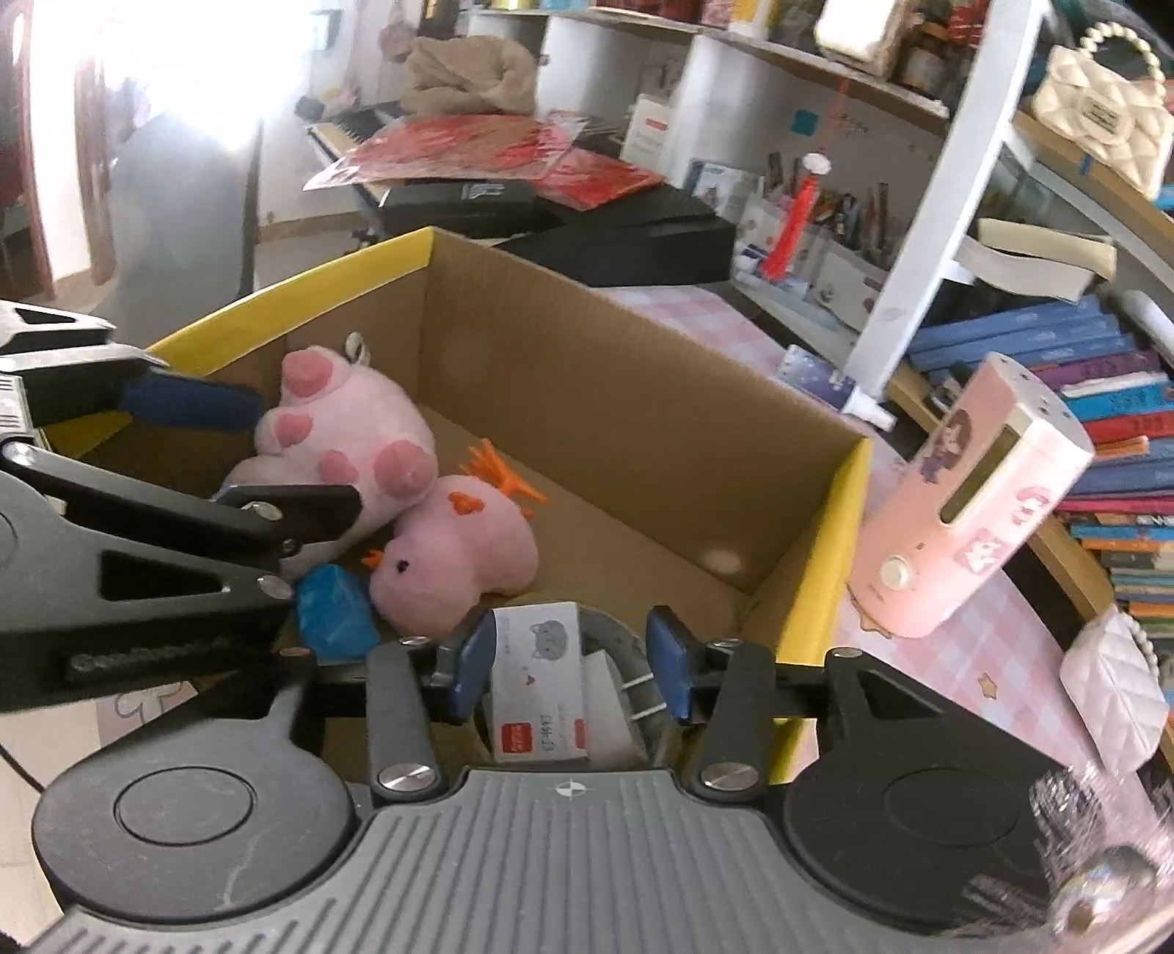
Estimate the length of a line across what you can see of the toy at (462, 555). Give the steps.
Physical size ≈ 5.2 cm
Edges: (415, 506), (498, 593)
Apparent size = √((498 - 415)² + (593 - 506)²) = 120 px
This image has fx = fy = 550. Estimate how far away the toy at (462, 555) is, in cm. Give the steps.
Distance = focal length × physical size / apparent size = 550 × 5.2 / 120 = 23.8 cm
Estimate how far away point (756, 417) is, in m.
0.223
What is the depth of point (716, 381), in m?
0.226
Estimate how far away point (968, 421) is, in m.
0.224
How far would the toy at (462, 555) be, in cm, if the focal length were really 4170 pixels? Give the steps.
Distance = focal length × physical size / apparent size = 4170 × 5.2 / 120 = 180.7 cm
